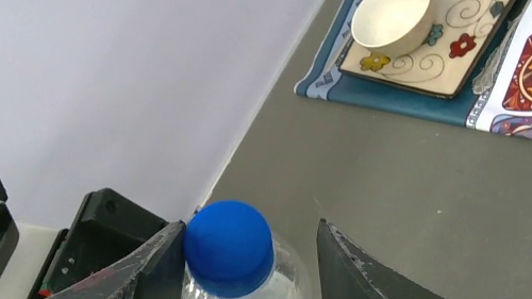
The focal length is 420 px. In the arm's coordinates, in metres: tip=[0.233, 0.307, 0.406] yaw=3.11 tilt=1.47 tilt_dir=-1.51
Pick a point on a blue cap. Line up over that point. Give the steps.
Blue cap: at (228, 236)
Where the gripper would land: (252, 230)
Gap right in the picture ≈ 0.001 m
Gap up in the picture ≈ -0.007 m
Picture right, in the arm's axes = (cos(yaw), sin(yaw)) = (cos(3.11), sin(3.11)) = (-1.000, 0.032)
Picture up, in the arm's axes = (-sin(yaw), cos(yaw)) = (-0.032, -1.000)
Move = gap right · picture right + gap up · picture up = 0.001 · (-1.000, 0.032) + (-0.007) · (-0.032, -1.000) = (-0.001, 0.007) m
New position = tip + move = (0.233, 0.307) + (-0.001, 0.007) = (0.232, 0.314) m
Distance to move = √((-0.001)² + 0.007²) = 0.007 m
Lined up to begin with (within 0.02 m)? 0.007 < 0.02, so yes
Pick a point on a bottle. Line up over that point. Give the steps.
Bottle: at (256, 279)
Where the gripper would land: (252, 230)
Gap right in the picture ≈ 0.004 m
Gap up in the picture ≈ -0.019 m
Picture right, in the arm's axes = (cos(yaw), sin(yaw)) = (cos(3.11), sin(3.11)) = (-1.000, 0.032)
Picture up, in the arm's axes = (-sin(yaw), cos(yaw)) = (-0.032, -1.000)
Move = gap right · picture right + gap up · picture up = 0.004 · (-1.000, 0.032) + (-0.019) · (-0.032, -1.000) = (-0.003, 0.019) m
New position = tip + move = (0.233, 0.307) + (-0.003, 0.019) = (0.230, 0.326) m
Distance to move = √((-0.003)² + 0.019²) = 0.019 m
Lined up to begin with (within 0.02 m)? 0.019 < 0.02, so yes
